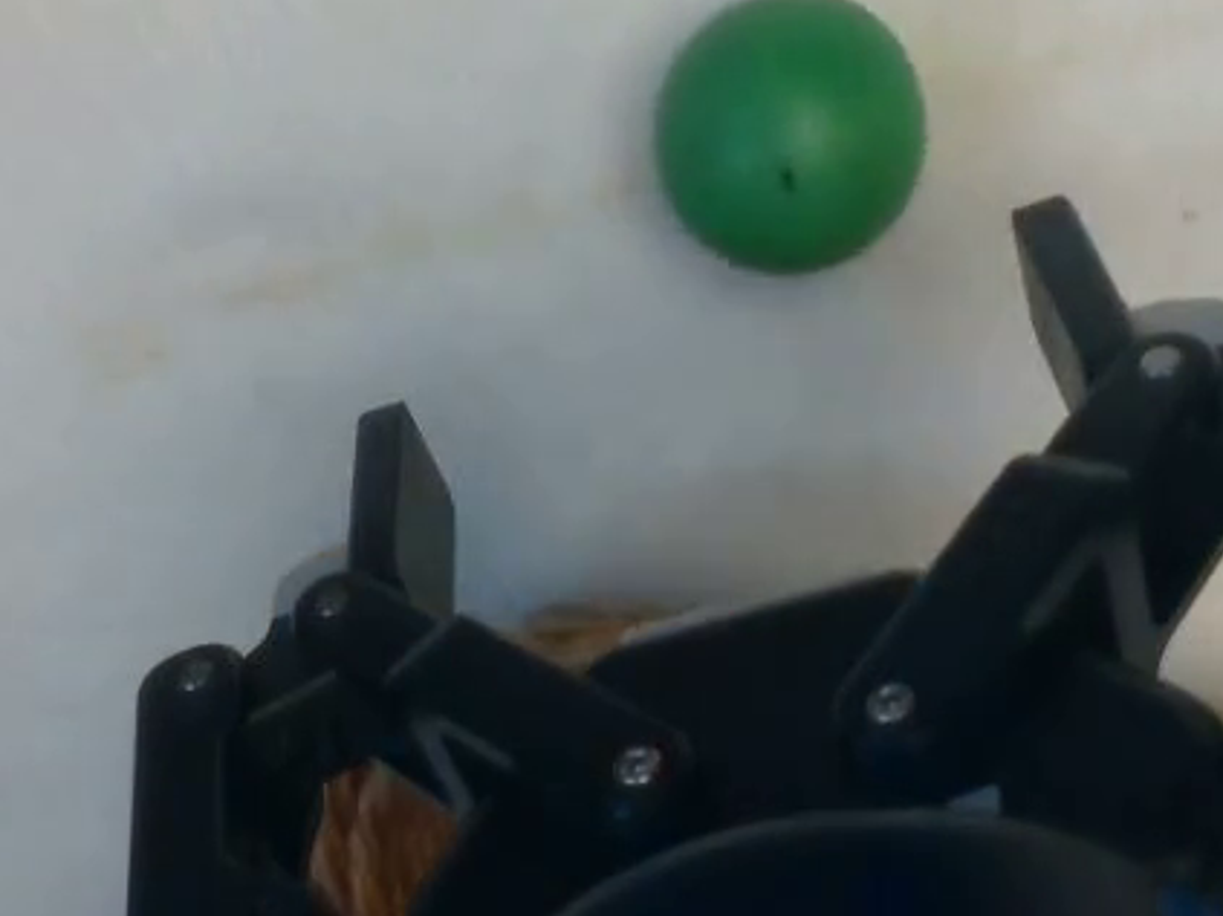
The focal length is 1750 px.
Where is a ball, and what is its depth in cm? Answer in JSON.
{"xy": [790, 128], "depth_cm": 26.6}
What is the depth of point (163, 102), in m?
0.316
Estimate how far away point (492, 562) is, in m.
0.355
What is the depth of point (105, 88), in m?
0.316
